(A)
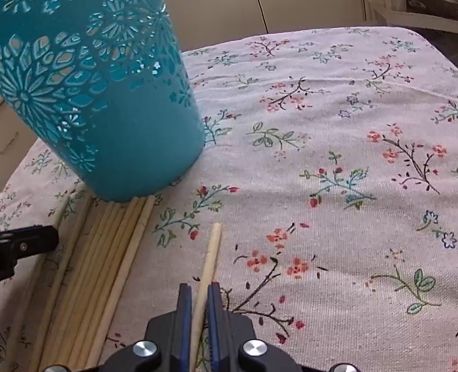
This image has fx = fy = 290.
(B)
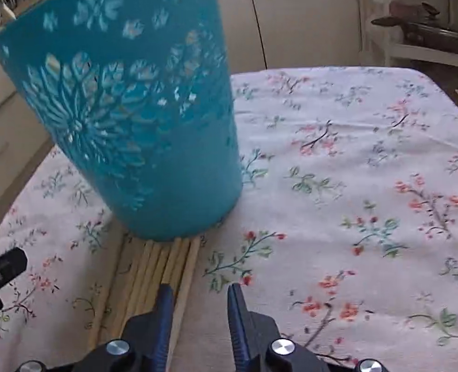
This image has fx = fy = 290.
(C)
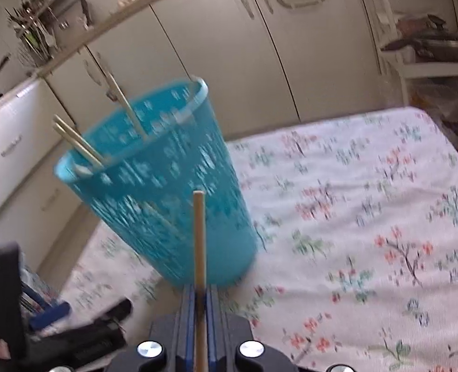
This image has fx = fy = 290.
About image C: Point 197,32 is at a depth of 38.5 in.
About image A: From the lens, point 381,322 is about 3.7 in away.
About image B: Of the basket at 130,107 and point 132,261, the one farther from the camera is point 132,261.
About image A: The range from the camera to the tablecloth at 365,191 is 5.5 in.
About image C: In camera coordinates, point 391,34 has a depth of 25.1 in.
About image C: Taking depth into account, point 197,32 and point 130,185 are 39.6 in apart.
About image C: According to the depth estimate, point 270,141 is 15.9 in from the camera.
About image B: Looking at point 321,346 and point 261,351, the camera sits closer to point 261,351.
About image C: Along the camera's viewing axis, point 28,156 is 42.5 in out.
